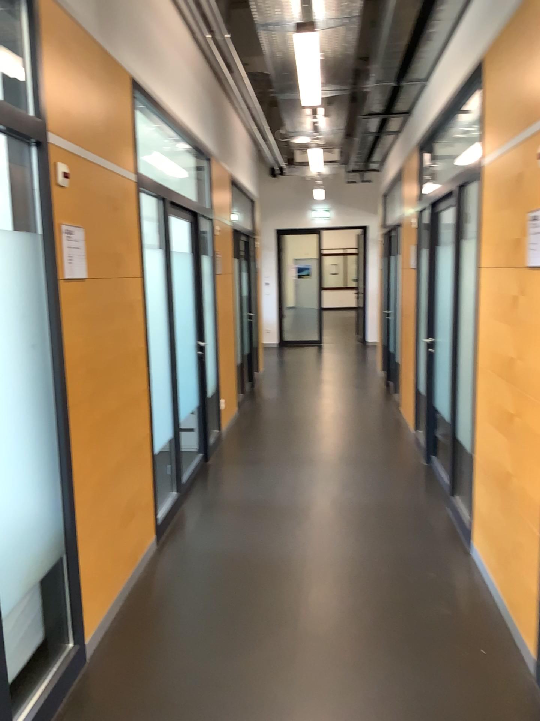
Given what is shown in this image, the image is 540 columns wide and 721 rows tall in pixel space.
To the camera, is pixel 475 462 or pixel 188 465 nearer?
pixel 475 462

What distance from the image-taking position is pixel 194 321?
464 centimetres

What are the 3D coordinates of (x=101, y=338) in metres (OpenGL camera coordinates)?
(-0.75, 0.07, -2.68)

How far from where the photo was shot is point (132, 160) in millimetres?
3121

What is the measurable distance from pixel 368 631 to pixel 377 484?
1793 mm

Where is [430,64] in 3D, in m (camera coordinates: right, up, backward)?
(1.13, 2.02, -4.20)

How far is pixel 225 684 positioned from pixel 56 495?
0.98 m

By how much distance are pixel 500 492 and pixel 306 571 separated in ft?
3.55

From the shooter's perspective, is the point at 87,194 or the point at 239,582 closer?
the point at 87,194

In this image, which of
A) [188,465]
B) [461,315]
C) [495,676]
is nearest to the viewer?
[495,676]

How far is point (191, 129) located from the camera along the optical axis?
447cm

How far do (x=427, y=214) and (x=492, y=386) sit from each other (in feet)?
8.08

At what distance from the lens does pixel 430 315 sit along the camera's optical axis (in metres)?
4.83

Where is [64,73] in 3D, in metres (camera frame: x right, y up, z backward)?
(-0.80, 1.09, -2.34)

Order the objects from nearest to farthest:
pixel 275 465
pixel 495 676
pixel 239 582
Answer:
pixel 495 676 → pixel 239 582 → pixel 275 465

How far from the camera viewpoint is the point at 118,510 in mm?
2891

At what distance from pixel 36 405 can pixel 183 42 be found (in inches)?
121

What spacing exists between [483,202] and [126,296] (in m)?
1.83

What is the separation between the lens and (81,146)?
8.16 ft

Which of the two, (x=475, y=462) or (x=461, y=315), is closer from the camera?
(x=475, y=462)

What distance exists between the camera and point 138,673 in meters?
2.39

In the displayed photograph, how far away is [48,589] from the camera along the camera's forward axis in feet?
7.92

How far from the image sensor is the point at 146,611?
282cm
